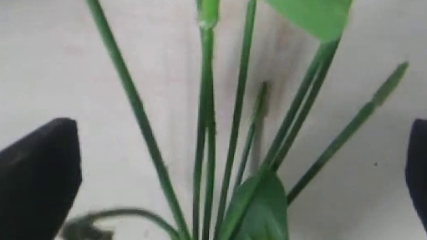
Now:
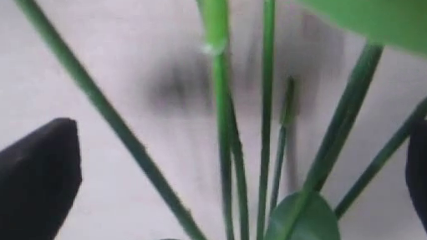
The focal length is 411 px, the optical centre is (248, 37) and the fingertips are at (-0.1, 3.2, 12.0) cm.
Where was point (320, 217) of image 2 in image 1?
[274, 190]
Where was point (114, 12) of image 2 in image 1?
[123, 9]
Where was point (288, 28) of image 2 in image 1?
[265, 42]
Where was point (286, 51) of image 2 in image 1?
[261, 62]
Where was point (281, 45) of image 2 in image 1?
[257, 55]
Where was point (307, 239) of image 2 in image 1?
[262, 210]
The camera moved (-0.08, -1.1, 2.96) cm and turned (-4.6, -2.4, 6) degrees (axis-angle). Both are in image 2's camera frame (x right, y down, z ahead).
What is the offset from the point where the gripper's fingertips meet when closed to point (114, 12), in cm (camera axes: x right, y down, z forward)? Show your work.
In image 1: (123, 9)
Lens distortion: small
Without the rotation = (123, 9) rotated by (4.6, 2.4, -6) degrees = (137, -11)
Shift in x = 137 - 114 = 23 px
Pixels from centre = 137 - 248 = -111 px
Depth = (focal length × move right - pixels from centre × move ahead) / shift = (411 × (-0.08) - (-111) × 2.96) / 23 = (-32.88 - (-328.56)) / 23 = 295.68 / 23 = 12.9 cm
Right of the camera = (x - centre x) × depth / focal length = (114 - 248) × 12.9 / 411 = -4.2 cm
Down from the camera = (y - centre y) × depth / focal length = (12 - 37) × 12.9 / 411 = -0.8 cm
From the fingertips = (right, down, depth) - fingertips = (-4.2, -0.8, 12.9) - (-0.1, 3.2, 12.0) = (-4.1, -4.0, 0.9) cm
Between the fingers? no
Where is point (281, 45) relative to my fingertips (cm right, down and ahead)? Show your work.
In image 1: (257, 55)
Lens distortion: small
Without the rotation = (257, 55) rotated by (4.6, 2.4, -6) degrees = (274, 20)
Shift in y = 20 - 45 = -25 px
Pixels from centre = 20 - 37 = -17 px
Depth = (focal length × move down - pixels from centre × move ahead) / shift = (411 × (-1.1) - (-17) × 2.96) / (-25) = (-452.1 - (-50.32)) / (-25) = -401.78 / (-25) = 16.1 cm
Right of the camera = (x - centre x) × depth / focal length = (281 - 248) × 16.1 / 411 = 1.3 cm
Down from the camera = (y - centre y) × depth / focal length = (45 - 37) × 16.1 / 411 = 0.3 cm
From the fingertips = (right, down, depth) - fingertips = (1.3, 0.3, 16.1) - (-0.1, 3.2, 12.0) = (1.4, -2.9, 4.1) cm
Between the fingers? no
